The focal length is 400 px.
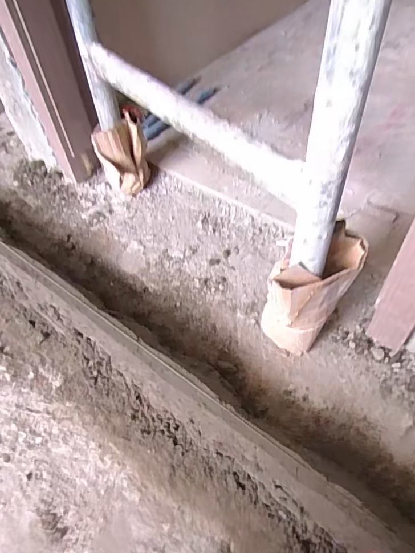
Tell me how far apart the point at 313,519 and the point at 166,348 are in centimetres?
34.0

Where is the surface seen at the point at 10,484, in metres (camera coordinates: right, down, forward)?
(-0.304, 0.321, 0.615)

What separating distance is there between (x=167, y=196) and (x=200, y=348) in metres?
0.450

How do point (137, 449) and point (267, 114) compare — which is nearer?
point (137, 449)

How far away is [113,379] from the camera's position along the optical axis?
2.273ft

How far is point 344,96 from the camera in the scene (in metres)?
0.370

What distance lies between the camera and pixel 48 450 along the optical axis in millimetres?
645

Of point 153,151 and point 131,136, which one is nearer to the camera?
point 131,136

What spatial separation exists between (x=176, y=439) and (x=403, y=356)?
411mm

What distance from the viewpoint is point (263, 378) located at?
693mm

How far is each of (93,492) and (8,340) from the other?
13.89 inches

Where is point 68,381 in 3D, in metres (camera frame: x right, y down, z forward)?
(-0.250, 0.188, 0.718)

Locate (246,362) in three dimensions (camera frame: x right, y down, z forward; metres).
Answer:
(0.070, 0.155, 0.713)

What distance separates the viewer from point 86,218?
3.223 feet

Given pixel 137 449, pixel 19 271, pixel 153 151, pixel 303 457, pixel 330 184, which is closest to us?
pixel 330 184

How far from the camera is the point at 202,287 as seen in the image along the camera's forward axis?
82.6 cm

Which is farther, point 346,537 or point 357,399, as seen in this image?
point 357,399

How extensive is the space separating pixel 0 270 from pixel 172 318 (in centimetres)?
39.8

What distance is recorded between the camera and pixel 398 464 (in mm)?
588

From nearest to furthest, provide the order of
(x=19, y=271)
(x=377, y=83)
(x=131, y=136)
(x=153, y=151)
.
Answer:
(x=19, y=271) → (x=131, y=136) → (x=153, y=151) → (x=377, y=83)

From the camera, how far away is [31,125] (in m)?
1.033

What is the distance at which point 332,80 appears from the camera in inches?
14.45

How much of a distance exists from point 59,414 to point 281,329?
40.6 centimetres
